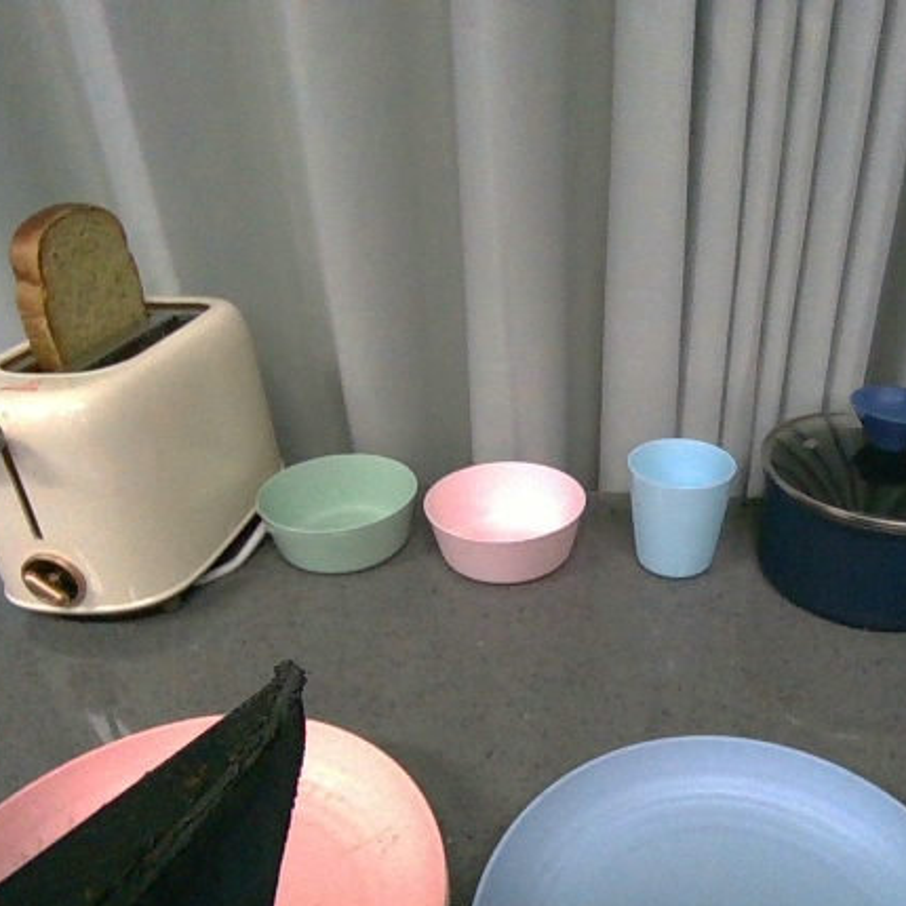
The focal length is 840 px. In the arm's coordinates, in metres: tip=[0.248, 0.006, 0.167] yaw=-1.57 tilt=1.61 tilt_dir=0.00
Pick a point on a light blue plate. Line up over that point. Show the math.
Light blue plate: at (746, 898)
Where the gripper would land: below the picture
Offset right in the picture ~ 0.062 m
Offset up in the picture ~ 0.179 m
Picture right, in the arm's axes = (cos(yaw), sin(yaw)) = (cos(-1.57), sin(-1.57)) = (0.001, -1.000)
Picture up, in the arm's axes = (-sin(yaw), cos(yaw)) = (1.000, 0.001)
Move = offset right * picture right + offset up * picture up = 0.062 * (0.001, -1.000) + 0.179 * (1.000, 0.001) = (0.179, -0.062) m
New position = tip + move = (0.248, 0.006) + (0.179, -0.062) = (0.427, -0.056) m
Length of the move = sqrt(0.179**2 + (-0.062)**2) = 0.189 m
Lined up before moving (within 0.02 m)? 0.189 >= 0.02, so no
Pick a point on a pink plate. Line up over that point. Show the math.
Pink plate: at (359, 841)
Where the gripper would land: below the picture
Offset right in the picture ~ -0.120 m
Offset up in the picture ~ 0.203 m
Picture right, in the arm's axes = (cos(yaw), sin(yaw)) = (cos(-1.57), sin(-1.57)) = (0.001, -1.000)
Picture up, in the arm's axes = (-sin(yaw), cos(yaw)) = (1.000, 0.001)
Move = offset right * picture right + offset up * picture up = -0.120 * (0.001, -1.000) + 0.203 * (1.000, 0.001) = (0.203, 0.120) m
New position = tip + move = (0.248, 0.006) + (0.203, 0.120) = (0.451, 0.126) m
Length of the move = sqrt(0.203**2 + 0.120**2) = 0.236 m
Lined up before moving (within 0.02 m)? 0.236 >= 0.02, so no
